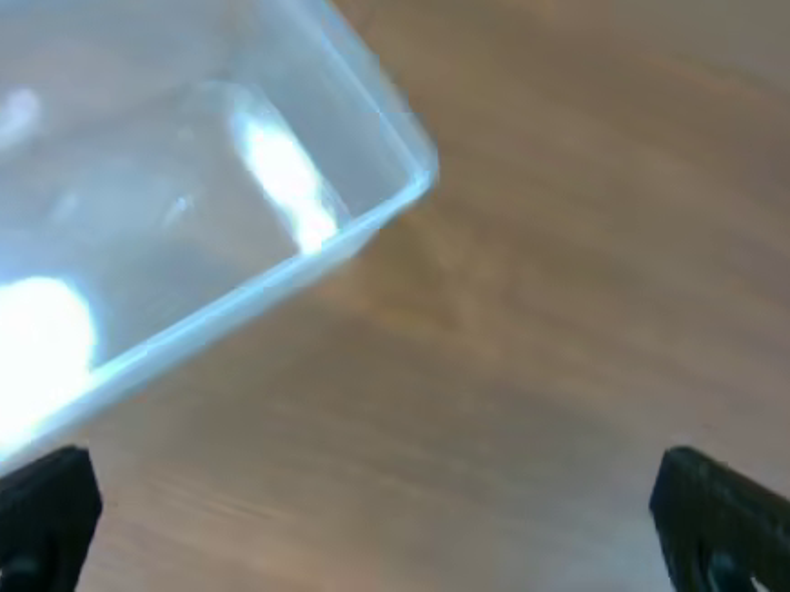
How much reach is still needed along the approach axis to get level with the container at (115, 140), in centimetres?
29.3
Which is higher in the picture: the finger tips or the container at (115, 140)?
the container at (115, 140)
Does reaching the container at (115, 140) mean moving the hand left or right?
left
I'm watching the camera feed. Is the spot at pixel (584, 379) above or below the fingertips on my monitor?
above
